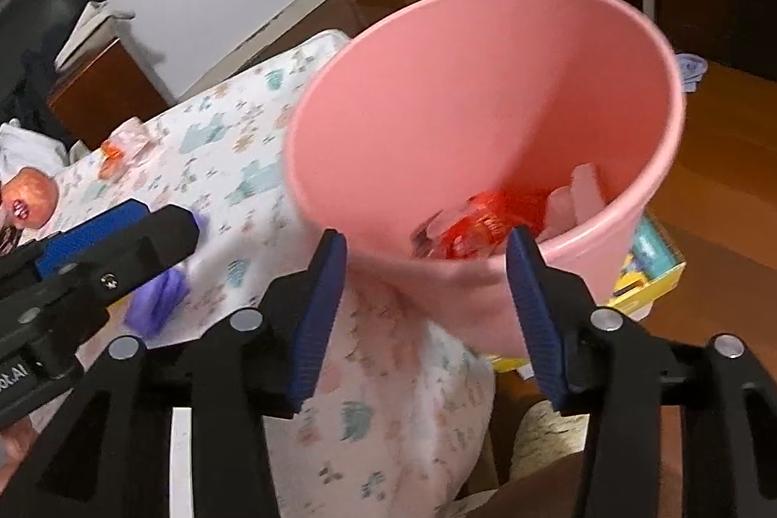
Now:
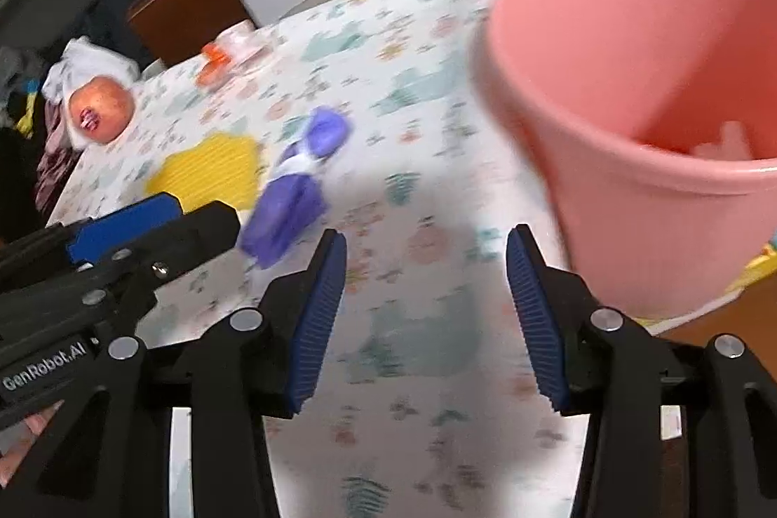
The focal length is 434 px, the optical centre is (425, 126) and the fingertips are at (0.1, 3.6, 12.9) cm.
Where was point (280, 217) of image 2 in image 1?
[152, 301]
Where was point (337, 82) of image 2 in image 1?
[202, 174]
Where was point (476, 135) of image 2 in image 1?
[288, 226]
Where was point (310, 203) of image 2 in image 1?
[175, 287]
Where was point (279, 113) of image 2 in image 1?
[161, 204]
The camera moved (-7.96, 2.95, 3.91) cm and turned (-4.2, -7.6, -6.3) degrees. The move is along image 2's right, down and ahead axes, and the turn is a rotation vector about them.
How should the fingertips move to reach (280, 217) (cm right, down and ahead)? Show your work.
Match in image 1: (152, 301)
Lens distortion: too large to triangulate
Depth ≈ 20.7 cm
Right of the camera ≈ -7.3 cm
Down from the camera ≈ 4.6 cm
From the fingertips = (right, down, depth) − fingertips = (-7.3, 4.6, 20.7) − (0.1, 3.6, 12.9) = (-7.4, 1.0, 7.8) cm
Would closing now pinch that exact spot? no
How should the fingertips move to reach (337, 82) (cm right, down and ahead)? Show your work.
Match in image 1: (202, 174)
Lens distortion: too large to triangulate
Depth ≈ 31.3 cm
Right of the camera ≈ -6.5 cm
Down from the camera ≈ -3.2 cm
From the fingertips = (right, down, depth) − fingertips = (-6.5, -3.2, 31.3) − (0.1, 3.6, 12.9) = (-6.6, -6.8, 18.4) cm
Would closing now pinch that exact spot? no
